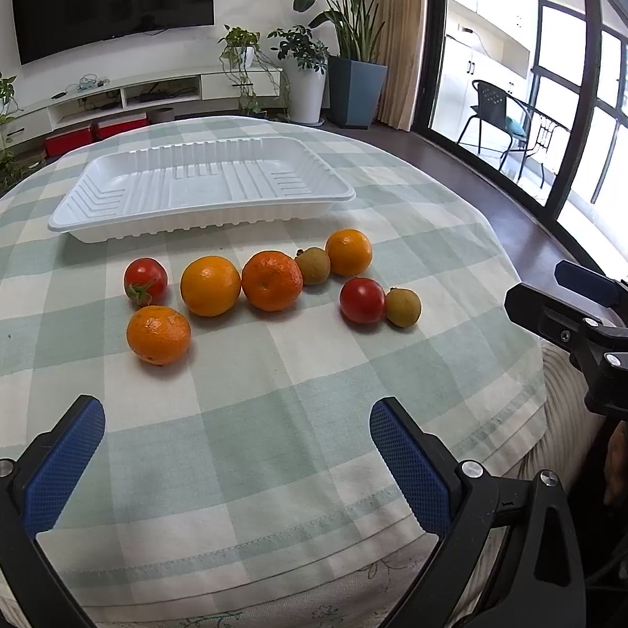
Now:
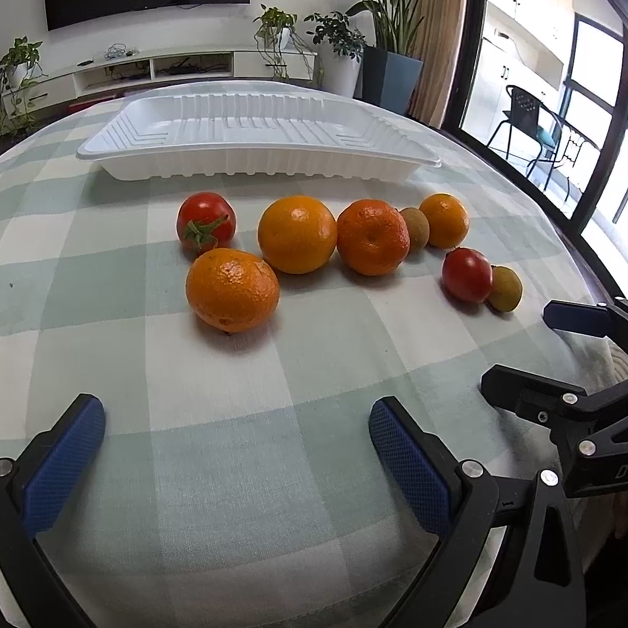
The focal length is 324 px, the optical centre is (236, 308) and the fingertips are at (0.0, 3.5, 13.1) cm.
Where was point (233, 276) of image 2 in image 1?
[151, 329]
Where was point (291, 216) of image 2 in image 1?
[200, 274]
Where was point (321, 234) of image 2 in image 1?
[225, 285]
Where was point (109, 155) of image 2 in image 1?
[73, 228]
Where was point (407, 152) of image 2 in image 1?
[325, 189]
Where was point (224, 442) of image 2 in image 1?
[153, 439]
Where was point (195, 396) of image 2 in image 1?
[133, 411]
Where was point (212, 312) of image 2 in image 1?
[142, 353]
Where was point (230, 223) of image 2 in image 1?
[161, 281]
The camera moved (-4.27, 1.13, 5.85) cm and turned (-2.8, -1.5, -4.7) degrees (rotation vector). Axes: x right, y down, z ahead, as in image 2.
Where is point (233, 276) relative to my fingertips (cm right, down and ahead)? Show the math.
Match in image 1: (151, 329)
Lens distortion: small
Corrected for the turn = (151, 329) rotated by (2.8, 1.5, 4.7) degrees = (159, 306)
Disparity in x = 159 - 233 = -74 px
Pixels from centre = 159 - 236 = -77 px
Depth = (focal length · move right - pixels from centre · move ahead) / disparity = (324 · (-4.27) - (-77) · 5.85) / (-74) = (-1383.48 - (-450.45)) / (-74) = -933.03 / (-74) = 12.6 cm
Right of the camera = (x - centre x) · depth / focal length = (233 - 236) · 12.6 / 324 = -0.1 cm
Down from the camera = (y - centre y) · depth / focal length = (276 - 308) · 12.6 / 324 = -1.2 cm
From the fingertips = (right, down, depth) - fingertips = (-0.1, -1.2, 12.6) - (0.0, 3.5, 13.1) = (-0.1, -4.7, -0.5) cm
Between the fingers? no
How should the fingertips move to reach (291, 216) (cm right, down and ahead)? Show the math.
Match in image 1: (200, 274)
Lens distortion: small
Corrected for the turn = (200, 274) rotated by (2.8, 1.5, 4.7) degrees = (212, 256)
Disparity in x = 212 - 291 = -79 px
Pixels from centre = 212 - 236 = -24 px
Depth = (focal length · move right - pixels from centre · move ahead) / disparity = (324 · (-4.27) - (-24) · 5.85) / (-79) = (-1383.48 - (-140.4)) / (-79) = -1243.08 / (-79) = 15.7 cm
Right of the camera ≈ 2.8 cm
Down from the camera ≈ -4.7 cm
From the fingertips = (right, down, depth) - fingertips = (2.8, -4.7, 15.7) - (0.0, 3.5, 13.1) = (2.8, -8.2, 2.6) cm
Between the fingers? no
